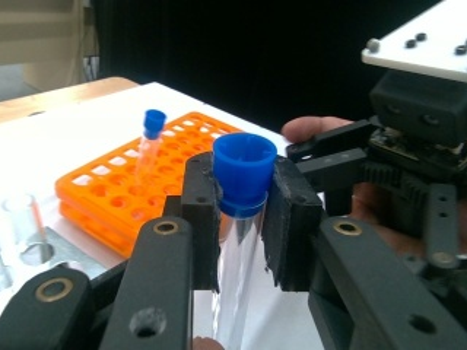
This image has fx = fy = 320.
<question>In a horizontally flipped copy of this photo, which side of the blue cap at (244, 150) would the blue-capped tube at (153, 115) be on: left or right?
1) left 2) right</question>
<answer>2</answer>
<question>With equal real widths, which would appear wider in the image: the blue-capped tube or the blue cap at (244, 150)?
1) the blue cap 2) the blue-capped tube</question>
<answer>1</answer>
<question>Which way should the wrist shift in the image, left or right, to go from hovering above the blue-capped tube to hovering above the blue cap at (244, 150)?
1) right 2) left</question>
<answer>1</answer>
